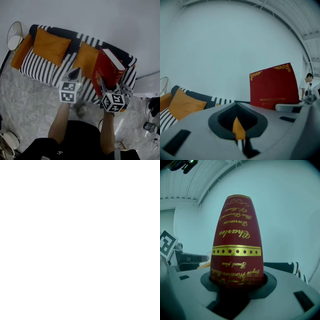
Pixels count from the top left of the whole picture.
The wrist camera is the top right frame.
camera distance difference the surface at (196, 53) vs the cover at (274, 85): 28.8 centimetres.
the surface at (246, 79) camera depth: 64.2 centimetres.
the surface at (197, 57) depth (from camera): 46.9 centimetres.
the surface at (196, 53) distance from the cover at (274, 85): 83.8 centimetres.
